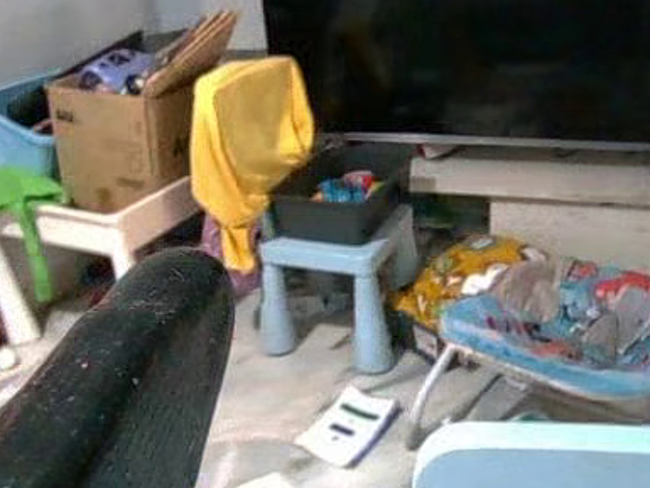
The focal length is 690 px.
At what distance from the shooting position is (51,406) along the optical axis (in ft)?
0.217

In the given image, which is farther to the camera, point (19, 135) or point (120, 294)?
point (19, 135)

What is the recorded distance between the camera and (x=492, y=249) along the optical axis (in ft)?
5.015

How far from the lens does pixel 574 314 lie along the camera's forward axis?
1297 mm

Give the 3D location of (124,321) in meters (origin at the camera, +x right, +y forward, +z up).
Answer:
(-0.021, 0.076, -0.008)

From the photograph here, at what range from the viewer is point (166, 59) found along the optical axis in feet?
4.684

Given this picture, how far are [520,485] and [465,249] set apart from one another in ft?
3.902

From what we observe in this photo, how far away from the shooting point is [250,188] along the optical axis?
4.675ft

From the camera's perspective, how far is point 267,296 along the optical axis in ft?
5.002

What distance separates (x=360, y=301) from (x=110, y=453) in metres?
1.366

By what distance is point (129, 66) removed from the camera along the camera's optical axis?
1.487 meters

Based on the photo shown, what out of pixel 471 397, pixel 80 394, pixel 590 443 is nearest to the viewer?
pixel 80 394

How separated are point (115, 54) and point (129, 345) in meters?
1.573

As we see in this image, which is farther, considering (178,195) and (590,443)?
(178,195)

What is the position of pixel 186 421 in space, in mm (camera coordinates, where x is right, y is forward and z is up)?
(-16, 81, -20)

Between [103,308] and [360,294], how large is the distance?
1.346 m

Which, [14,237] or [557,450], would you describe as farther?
[14,237]

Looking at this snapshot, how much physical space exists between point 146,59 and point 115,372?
1527mm

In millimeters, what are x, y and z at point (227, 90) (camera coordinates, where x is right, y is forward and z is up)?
(-190, 1373, 302)

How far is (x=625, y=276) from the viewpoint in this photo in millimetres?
1314

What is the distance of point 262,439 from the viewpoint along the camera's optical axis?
133.5 cm

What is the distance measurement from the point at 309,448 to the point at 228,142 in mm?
603

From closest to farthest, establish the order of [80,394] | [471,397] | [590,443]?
[80,394] < [590,443] < [471,397]
